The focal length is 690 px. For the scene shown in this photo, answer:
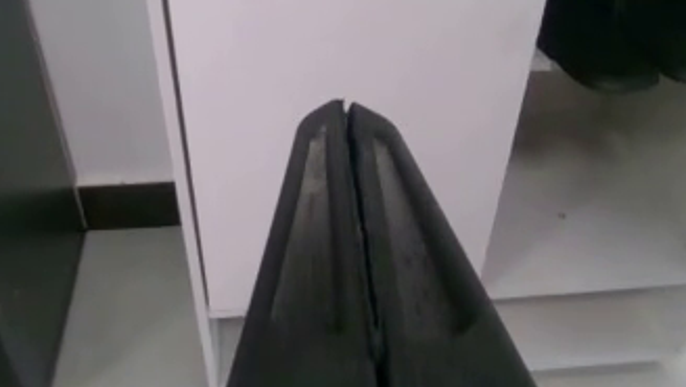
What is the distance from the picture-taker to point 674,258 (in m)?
0.738

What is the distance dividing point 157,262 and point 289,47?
1.525ft

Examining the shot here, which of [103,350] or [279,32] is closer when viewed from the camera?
[279,32]

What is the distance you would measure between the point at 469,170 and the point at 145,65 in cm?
42.1

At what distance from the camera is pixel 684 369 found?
2.714 ft

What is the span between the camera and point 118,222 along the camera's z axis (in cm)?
91.4

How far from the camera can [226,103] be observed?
49.2 cm

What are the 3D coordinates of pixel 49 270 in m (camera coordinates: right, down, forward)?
(-0.323, 0.085, 0.732)

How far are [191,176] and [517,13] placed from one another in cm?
27.2

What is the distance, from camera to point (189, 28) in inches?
17.66

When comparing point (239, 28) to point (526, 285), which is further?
point (526, 285)

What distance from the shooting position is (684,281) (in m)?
0.721

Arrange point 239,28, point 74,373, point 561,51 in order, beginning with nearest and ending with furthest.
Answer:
point 239,28, point 561,51, point 74,373

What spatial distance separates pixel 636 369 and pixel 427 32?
54.2 cm

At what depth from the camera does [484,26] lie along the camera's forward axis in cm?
48.6

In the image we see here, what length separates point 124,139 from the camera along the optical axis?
0.851 meters

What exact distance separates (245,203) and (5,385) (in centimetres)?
34.2

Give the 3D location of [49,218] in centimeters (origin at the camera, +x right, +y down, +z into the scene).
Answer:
(-32.9, 2.8, 74.3)

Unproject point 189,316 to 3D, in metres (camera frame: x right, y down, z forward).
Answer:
(-0.182, 0.144, 0.800)

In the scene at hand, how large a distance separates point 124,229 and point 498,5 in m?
0.624

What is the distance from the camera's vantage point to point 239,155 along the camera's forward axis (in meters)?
0.523

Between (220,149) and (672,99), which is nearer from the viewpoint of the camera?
(220,149)

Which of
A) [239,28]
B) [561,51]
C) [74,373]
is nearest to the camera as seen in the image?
[239,28]
